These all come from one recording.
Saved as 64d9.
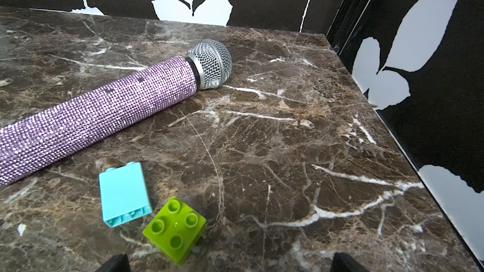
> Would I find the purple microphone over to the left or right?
left
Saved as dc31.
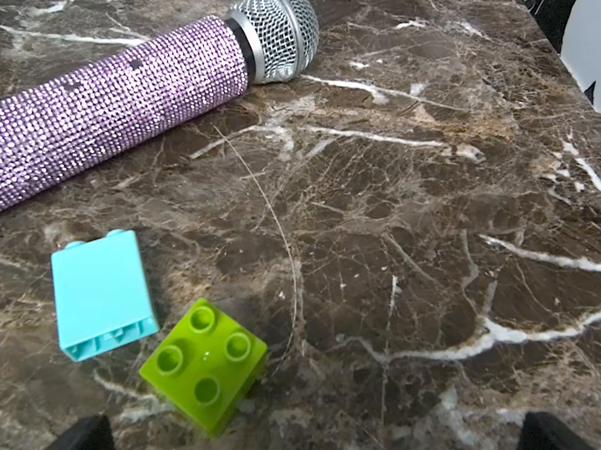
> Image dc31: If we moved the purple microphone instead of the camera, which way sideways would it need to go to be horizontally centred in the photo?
right
